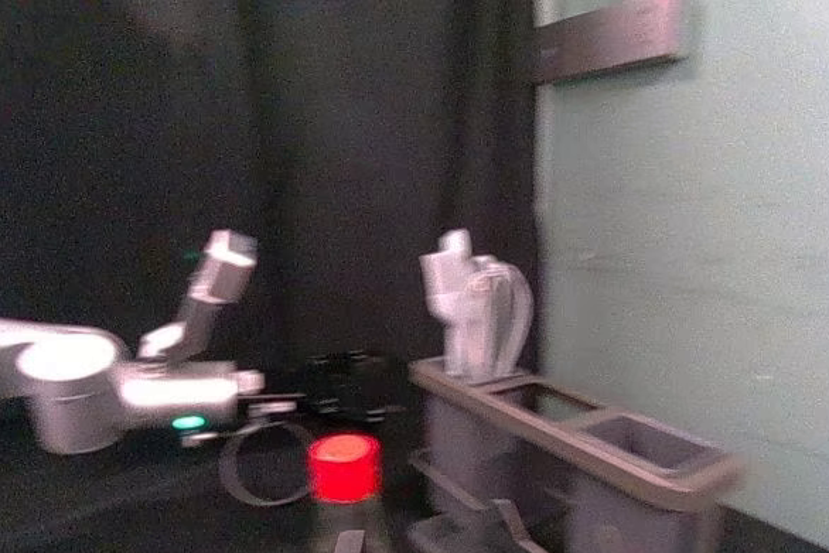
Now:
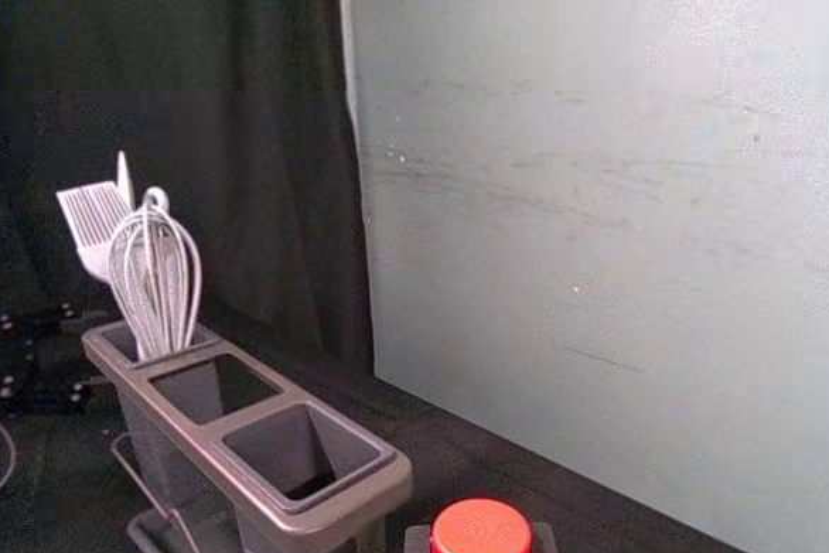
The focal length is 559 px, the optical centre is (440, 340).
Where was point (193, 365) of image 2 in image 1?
[517, 387]
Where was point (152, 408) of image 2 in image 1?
[502, 412]
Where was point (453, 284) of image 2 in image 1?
[629, 369]
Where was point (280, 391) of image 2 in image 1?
[601, 406]
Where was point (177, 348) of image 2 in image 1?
[497, 375]
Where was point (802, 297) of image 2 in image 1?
out of view
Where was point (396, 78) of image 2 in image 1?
[587, 186]
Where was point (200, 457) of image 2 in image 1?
[564, 443]
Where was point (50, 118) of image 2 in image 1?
[311, 214]
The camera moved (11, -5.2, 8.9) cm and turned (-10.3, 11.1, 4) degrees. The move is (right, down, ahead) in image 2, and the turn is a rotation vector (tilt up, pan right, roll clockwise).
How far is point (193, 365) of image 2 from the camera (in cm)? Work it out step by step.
Match in image 1: (517, 387)
Lens distortion: small
Without the rotation = (517, 387) rotated by (10.3, -11.1, -4) degrees = (408, 284)
Disparity in x = 408 − 193 = 215 px
Pixels from centre = 408 − 440 = -32 px
Depth = (focal length × move right − pixels from centre × move ahead) / disparity = (559 × 11 − (-32) × 8.9) / 215 = (6149 − (-284.8)) / 215 = 6433.8 / 215 = 29.9 cm
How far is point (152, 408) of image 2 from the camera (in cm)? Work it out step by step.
Match in image 1: (502, 412)
Lens distortion: small
Without the rotation = (502, 412) rotated by (10.3, -11.1, -4) degrees = (394, 310)
Disparity in x = 394 − 152 = 242 px
Pixels from centre = 394 − 440 = -46 px
Depth = (focal length × move right − pixels from centre × move ahead) / disparity = (559 × 11 − (-46) × 8.9) / 242 = (6149 − (-409.4)) / 242 = 6558.4 / 242 = 27.1 cm
